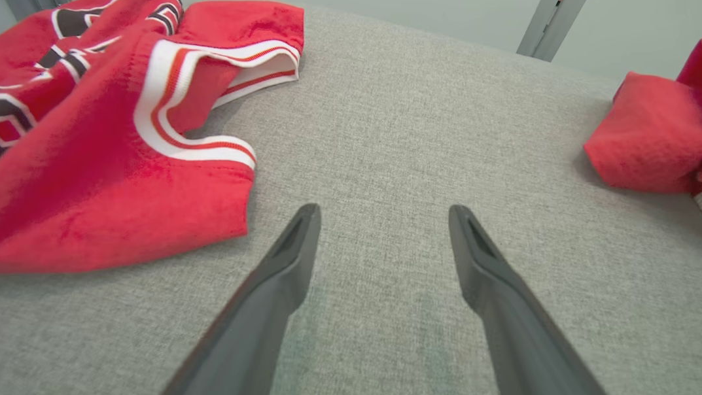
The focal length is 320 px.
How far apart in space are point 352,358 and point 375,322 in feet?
0.054

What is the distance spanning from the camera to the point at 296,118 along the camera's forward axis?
0.656ft

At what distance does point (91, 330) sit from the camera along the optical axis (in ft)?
0.386

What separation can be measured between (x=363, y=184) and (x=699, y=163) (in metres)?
0.193

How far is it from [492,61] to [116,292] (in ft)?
1.110

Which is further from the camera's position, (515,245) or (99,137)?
(515,245)

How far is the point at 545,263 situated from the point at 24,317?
0.217m

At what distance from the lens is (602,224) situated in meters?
0.168

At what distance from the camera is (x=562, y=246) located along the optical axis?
0.156 m

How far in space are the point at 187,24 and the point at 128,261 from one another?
0.144 meters

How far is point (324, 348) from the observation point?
0.120 meters

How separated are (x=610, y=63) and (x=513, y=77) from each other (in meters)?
0.494

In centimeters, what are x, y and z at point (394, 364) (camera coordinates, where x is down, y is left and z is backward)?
(6.3, -1.7, -11.9)

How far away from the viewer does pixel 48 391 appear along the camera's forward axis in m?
0.105

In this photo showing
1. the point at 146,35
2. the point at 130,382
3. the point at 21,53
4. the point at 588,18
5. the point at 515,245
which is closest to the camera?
the point at 130,382

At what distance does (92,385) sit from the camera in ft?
0.354

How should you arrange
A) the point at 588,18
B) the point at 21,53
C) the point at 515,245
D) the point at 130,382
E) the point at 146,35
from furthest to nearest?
1. the point at 588,18
2. the point at 21,53
3. the point at 515,245
4. the point at 146,35
5. the point at 130,382

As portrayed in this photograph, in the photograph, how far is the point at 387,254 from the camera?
0.145 m

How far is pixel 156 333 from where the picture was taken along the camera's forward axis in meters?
0.119

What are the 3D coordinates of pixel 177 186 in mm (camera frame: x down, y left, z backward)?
(-5, 71, -135)

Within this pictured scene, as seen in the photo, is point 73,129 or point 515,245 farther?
point 515,245

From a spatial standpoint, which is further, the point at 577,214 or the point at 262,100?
the point at 262,100

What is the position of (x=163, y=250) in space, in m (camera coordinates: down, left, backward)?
(0.021, 0.071, -0.126)
